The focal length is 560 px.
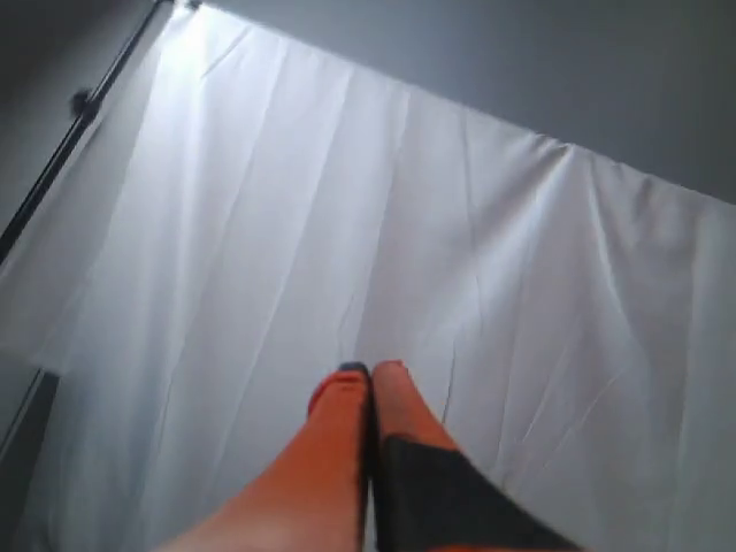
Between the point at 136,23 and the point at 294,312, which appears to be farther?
the point at 136,23

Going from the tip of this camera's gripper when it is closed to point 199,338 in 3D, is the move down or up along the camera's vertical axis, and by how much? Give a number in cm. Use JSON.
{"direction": "down", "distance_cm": 9.6}

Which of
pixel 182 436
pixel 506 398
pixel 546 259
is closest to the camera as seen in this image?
pixel 182 436

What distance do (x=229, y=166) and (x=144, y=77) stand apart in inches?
8.25

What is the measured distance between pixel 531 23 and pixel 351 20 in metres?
0.34

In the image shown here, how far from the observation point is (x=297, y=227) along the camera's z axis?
2.910 feet

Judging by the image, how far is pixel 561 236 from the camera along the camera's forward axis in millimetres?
943

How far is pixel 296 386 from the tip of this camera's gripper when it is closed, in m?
0.73

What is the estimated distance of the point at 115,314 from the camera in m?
0.83

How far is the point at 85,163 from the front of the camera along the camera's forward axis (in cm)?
88.0

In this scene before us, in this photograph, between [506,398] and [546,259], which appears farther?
[546,259]

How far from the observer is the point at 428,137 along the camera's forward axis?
968 millimetres

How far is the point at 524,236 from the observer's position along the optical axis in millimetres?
935

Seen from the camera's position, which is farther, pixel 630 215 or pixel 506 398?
pixel 630 215

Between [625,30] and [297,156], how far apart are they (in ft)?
2.24

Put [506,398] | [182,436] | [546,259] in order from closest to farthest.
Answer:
1. [182,436]
2. [506,398]
3. [546,259]

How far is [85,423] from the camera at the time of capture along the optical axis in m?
0.80

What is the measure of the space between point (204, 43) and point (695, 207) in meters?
0.90

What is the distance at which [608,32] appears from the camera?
3.560 feet

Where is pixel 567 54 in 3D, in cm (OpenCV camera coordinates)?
(37.5, -36.4, 106.1)

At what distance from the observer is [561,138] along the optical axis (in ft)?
3.32

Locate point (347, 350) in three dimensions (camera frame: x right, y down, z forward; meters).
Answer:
(-0.027, 0.149, 0.844)

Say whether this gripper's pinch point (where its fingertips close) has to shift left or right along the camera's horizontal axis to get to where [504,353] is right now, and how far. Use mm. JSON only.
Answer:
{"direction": "right", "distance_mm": 212}

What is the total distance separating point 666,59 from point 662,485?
0.76 metres

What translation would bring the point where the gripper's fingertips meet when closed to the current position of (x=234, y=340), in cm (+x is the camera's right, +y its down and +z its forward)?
(-19.4, 10.1, 70.9)

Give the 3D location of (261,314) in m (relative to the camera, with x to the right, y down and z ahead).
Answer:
(-0.155, 0.095, 0.842)

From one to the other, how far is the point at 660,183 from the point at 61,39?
1.01m
